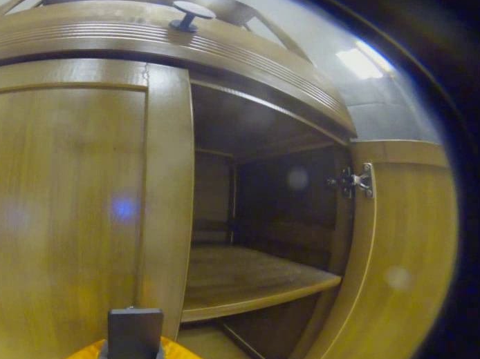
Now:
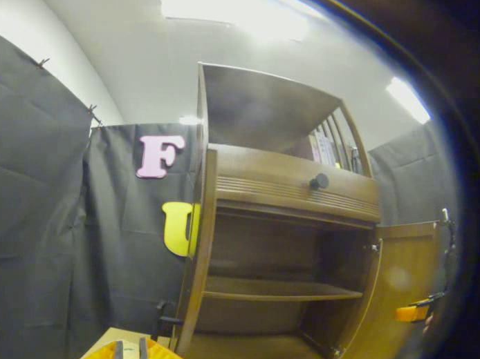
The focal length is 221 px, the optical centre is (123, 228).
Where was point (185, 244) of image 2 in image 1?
hidden
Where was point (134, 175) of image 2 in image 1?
hidden
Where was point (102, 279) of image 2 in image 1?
out of view
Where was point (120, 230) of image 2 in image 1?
out of view
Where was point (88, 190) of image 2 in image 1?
out of view
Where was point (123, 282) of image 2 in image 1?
hidden
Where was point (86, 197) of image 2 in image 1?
out of view
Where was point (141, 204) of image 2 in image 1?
hidden
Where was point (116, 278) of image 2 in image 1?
out of view
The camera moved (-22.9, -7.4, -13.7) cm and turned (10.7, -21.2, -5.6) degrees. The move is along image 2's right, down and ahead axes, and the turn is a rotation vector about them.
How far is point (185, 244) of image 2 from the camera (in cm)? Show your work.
Same point in image 1: hidden, so can't triangulate
Depth ≈ 122.8 cm
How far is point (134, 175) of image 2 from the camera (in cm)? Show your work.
Same point in image 1: hidden, so can't triangulate
Depth ≈ 133.0 cm
